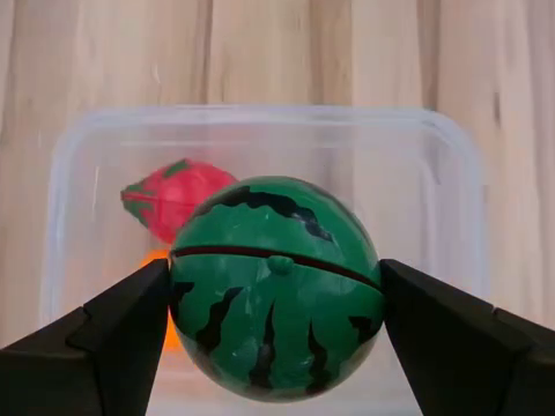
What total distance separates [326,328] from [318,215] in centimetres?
2.6

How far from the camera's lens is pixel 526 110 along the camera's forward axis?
24.9 cm

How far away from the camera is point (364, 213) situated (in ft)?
0.778

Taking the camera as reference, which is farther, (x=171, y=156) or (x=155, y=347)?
(x=171, y=156)

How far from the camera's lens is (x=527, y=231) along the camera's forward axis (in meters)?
0.239

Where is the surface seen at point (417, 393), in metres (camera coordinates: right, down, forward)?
(0.033, 0.044, 0.090)

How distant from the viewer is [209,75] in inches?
9.65

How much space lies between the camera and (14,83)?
24.0cm

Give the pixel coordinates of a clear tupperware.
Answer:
[261,118]

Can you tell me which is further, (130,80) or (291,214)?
(130,80)

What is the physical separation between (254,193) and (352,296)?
0.110 ft

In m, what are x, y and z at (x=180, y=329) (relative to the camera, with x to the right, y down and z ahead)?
(-0.024, 0.030, 0.091)

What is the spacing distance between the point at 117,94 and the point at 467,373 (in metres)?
0.245

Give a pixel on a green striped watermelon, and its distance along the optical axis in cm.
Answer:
(276, 283), 8.3 cm

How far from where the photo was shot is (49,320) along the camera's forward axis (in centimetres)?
14.2

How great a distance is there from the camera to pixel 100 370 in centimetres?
5.7

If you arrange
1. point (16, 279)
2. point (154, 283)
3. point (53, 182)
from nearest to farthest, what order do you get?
point (154, 283) → point (53, 182) → point (16, 279)

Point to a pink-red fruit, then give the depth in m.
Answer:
[176, 193], 0.177 m

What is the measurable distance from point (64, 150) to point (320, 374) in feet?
0.434

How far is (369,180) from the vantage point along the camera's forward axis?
9.44 inches
